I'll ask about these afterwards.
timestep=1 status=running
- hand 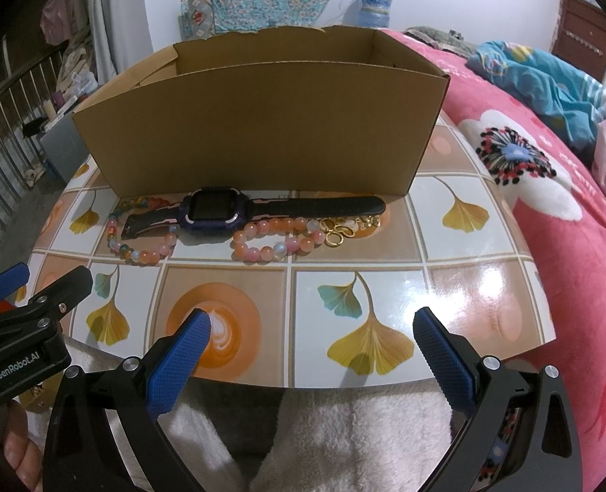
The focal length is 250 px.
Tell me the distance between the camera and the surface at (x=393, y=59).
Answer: 18.5 centimetres.
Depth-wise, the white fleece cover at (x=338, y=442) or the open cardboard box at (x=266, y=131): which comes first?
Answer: The white fleece cover.
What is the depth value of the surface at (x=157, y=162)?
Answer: 17.6 centimetres.
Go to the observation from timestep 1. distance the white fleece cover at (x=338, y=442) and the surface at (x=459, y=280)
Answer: 13.9 centimetres.
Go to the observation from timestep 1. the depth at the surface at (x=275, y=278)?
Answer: 16.2 centimetres.
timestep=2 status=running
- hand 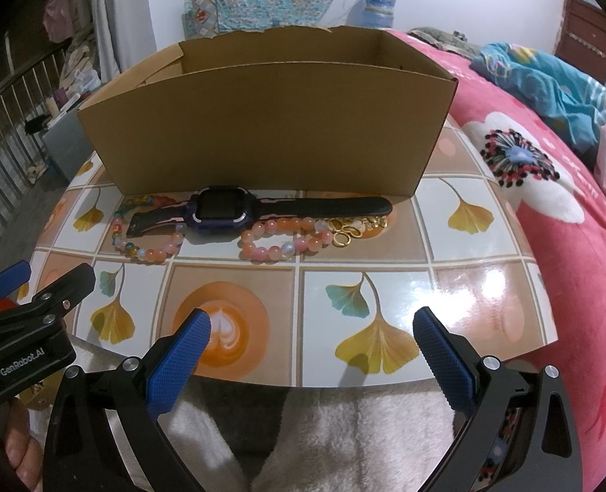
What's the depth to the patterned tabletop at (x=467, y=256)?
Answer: 16.5 centimetres.
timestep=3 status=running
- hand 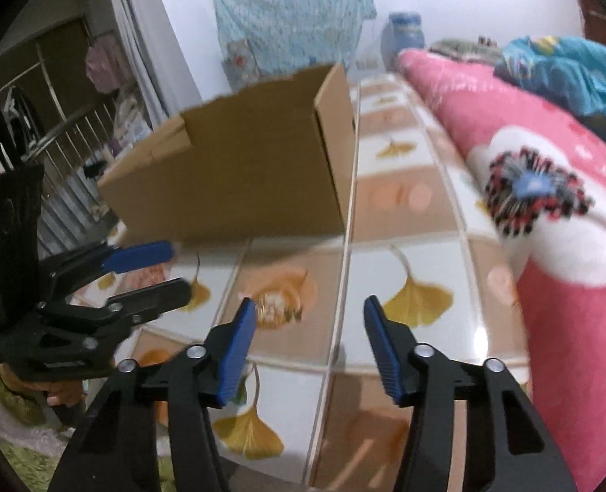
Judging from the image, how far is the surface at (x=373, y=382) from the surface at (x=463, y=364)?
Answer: 7.4 centimetres.
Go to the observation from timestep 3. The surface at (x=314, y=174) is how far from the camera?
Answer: 16.6 centimetres.
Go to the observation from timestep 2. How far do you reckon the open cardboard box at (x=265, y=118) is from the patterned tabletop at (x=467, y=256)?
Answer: 18.0 centimetres.
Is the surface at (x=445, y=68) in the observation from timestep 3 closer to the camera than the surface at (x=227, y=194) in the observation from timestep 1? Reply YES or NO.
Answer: NO.
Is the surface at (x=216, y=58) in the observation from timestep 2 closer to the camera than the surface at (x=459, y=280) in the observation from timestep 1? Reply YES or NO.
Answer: NO.
